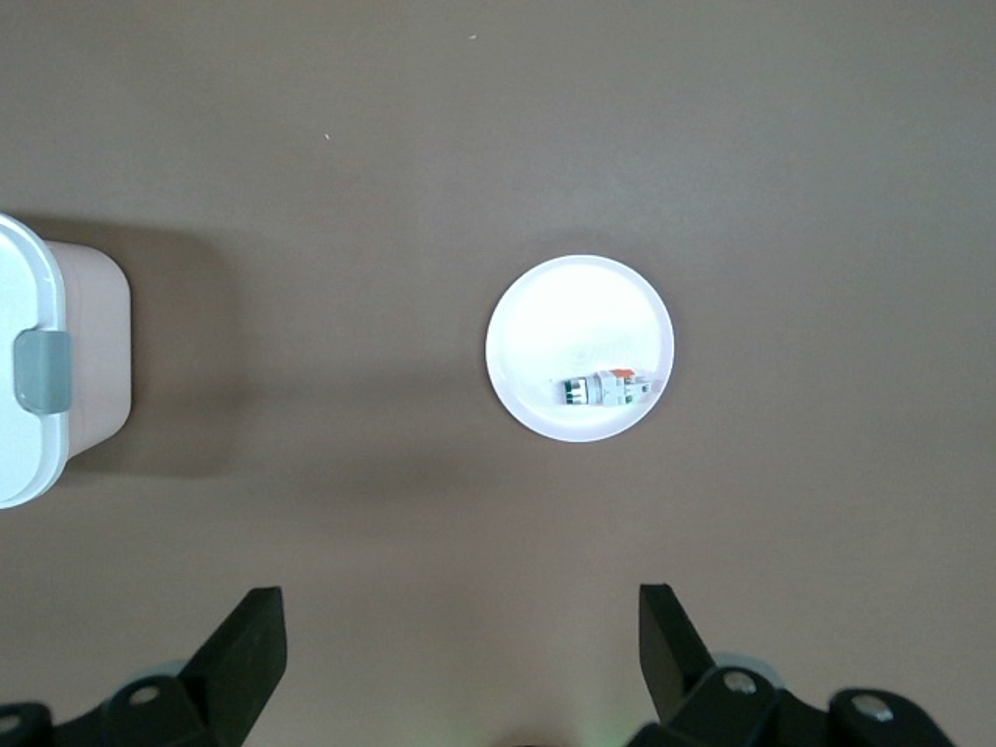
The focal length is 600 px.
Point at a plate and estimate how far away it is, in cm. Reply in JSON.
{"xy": [582, 315], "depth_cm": 60.1}
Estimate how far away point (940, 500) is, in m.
0.630
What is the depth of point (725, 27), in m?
0.561
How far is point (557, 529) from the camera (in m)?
0.640
